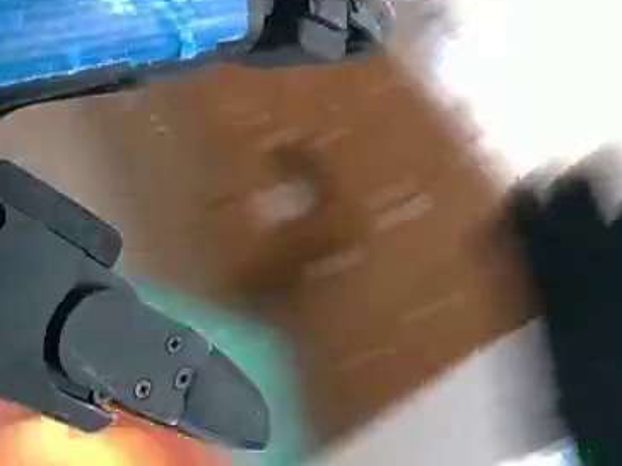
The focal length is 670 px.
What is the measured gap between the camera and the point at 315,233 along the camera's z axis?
6.650 feet

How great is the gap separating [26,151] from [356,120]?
38.73 inches

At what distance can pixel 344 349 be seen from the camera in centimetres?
198.4

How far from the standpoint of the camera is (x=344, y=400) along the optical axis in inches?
77.23

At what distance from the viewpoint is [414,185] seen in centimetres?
194.7

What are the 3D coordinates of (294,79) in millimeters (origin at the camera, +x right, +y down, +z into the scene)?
(-56, -528, 2267)

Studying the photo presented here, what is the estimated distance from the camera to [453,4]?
2216mm

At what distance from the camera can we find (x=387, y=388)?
1891 millimetres

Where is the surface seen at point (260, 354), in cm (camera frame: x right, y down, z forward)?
(-4.5, 10.6, 60.2)

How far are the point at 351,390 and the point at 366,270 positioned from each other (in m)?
0.34

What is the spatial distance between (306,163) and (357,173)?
193mm

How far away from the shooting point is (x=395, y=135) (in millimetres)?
2011

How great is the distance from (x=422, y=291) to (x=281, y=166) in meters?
0.58

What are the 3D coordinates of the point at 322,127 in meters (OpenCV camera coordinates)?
(0.034, -0.344, 2.159)

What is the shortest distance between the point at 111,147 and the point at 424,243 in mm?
1006

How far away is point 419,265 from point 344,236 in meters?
0.26

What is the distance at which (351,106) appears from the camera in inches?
83.23

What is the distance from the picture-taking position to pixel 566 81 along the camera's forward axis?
198.3cm
